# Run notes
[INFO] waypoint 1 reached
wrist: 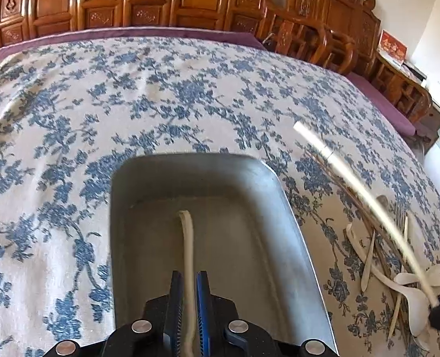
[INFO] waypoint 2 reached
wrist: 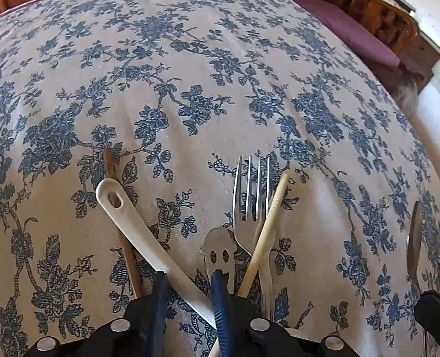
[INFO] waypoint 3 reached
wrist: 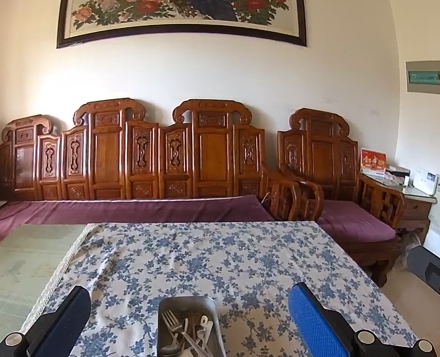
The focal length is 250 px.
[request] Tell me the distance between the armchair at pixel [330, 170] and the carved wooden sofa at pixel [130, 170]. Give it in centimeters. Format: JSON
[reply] {"value_cm": 144.3}
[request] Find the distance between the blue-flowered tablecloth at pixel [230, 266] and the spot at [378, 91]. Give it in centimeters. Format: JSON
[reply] {"value_cm": 204.5}
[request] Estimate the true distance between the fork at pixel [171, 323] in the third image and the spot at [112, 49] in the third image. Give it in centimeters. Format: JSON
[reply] {"value_cm": 173.2}
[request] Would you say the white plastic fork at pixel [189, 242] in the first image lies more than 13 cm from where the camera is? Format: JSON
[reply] {"value": true}
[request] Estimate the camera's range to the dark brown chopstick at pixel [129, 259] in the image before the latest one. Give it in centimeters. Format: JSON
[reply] {"value_cm": 12.4}
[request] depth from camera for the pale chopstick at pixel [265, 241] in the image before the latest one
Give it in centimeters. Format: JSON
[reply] {"value_cm": 14.1}
